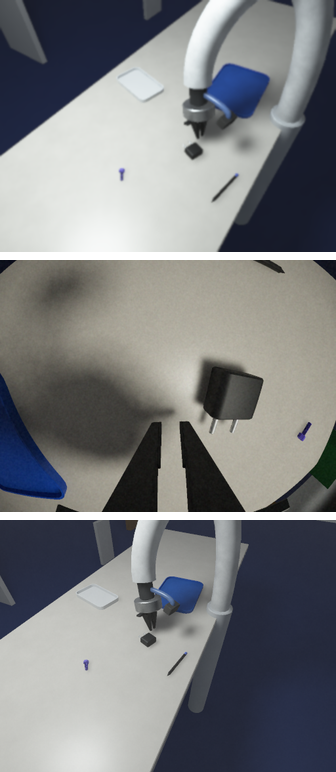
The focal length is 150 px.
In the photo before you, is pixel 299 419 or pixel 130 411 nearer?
pixel 130 411

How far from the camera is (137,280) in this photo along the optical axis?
0.074 meters

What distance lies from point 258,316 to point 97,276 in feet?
0.398

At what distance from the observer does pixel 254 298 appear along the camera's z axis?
8.9cm

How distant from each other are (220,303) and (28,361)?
0.474 ft

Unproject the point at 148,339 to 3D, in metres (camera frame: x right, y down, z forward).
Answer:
(-0.012, -0.028, 0.086)

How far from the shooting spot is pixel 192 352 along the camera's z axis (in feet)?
0.306

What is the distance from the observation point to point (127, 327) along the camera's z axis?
0.082 metres

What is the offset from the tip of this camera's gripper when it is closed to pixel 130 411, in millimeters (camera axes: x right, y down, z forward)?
(-27, -7, 4)

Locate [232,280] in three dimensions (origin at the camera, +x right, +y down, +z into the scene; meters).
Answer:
(0.048, -0.079, 0.083)

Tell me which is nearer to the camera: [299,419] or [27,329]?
[27,329]

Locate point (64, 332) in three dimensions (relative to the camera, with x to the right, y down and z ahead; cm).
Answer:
(-6.7, -3.4, 7.4)

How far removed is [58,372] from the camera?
0.080 meters

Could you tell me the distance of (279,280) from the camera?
0.087m

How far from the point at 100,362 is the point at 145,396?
1.45 inches

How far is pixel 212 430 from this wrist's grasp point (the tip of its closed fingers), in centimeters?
3.1

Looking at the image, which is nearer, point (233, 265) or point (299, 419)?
point (233, 265)

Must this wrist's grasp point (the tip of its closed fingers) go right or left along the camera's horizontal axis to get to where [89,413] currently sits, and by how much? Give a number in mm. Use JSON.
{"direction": "left", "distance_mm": 57}

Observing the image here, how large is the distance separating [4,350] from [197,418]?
0.559ft

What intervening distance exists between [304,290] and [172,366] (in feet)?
0.628

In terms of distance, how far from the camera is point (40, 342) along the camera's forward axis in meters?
0.072

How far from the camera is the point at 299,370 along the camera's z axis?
119 mm

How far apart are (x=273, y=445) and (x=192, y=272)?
20.5cm

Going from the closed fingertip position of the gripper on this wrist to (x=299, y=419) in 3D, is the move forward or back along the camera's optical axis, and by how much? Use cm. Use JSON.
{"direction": "forward", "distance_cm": 5.1}

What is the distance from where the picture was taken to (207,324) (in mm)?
90
